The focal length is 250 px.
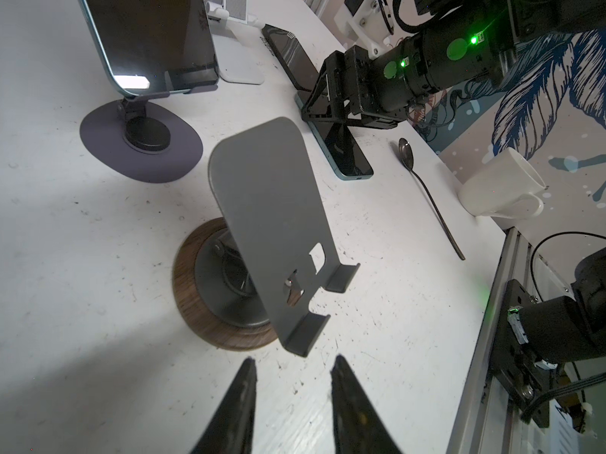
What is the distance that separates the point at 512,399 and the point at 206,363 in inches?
12.54

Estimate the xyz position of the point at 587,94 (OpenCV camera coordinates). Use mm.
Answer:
(485, -213, 451)

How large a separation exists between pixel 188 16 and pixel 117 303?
169 mm

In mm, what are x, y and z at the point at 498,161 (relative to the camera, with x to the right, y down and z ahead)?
(326, -103, 438)

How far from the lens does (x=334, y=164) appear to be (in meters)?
0.323

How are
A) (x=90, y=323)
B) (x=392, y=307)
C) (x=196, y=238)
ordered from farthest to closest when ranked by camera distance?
1. (x=392, y=307)
2. (x=196, y=238)
3. (x=90, y=323)

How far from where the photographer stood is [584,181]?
1.603 feet

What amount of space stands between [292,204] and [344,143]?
0.252m

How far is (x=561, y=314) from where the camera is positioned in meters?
0.297

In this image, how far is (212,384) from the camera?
0.147m

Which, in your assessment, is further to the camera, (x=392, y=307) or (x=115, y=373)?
(x=392, y=307)

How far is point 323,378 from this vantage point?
0.185m

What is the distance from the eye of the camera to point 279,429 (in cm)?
15.5

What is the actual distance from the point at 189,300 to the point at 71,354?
5.9 centimetres

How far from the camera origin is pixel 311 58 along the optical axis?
0.478m

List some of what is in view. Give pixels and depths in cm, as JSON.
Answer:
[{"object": "spoon", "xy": [405, 152], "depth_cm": 44.3}, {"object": "white mug", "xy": [501, 184], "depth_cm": 43.3}]

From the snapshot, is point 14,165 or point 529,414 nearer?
point 14,165

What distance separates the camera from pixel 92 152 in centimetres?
17.5
